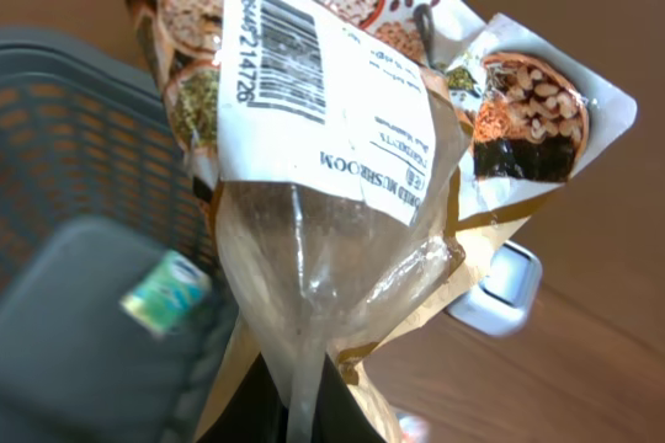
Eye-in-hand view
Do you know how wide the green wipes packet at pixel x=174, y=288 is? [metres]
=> Approximately 0.074 metres.
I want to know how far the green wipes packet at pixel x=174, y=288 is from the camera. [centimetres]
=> Approximately 39.1 centimetres.
